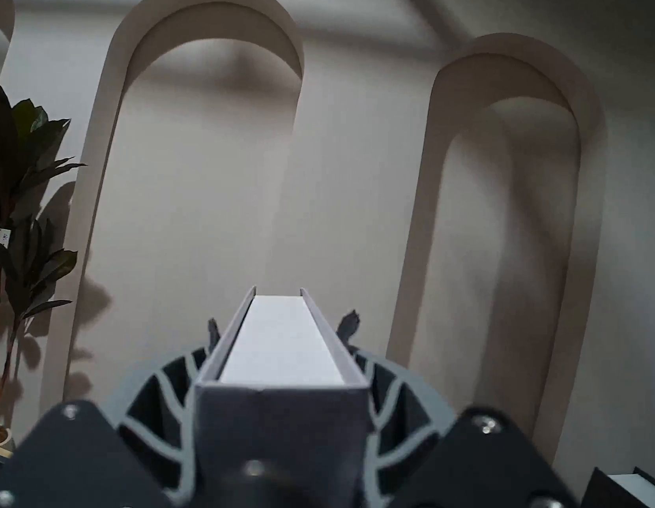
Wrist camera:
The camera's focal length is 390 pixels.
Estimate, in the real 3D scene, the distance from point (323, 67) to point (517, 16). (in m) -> 0.855 metres
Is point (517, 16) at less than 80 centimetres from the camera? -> no
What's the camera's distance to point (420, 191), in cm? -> 165.3 centimetres
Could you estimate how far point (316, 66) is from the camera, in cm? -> 141.6 centimetres
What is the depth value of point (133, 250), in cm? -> 154.4 centimetres
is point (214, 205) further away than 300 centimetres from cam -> no
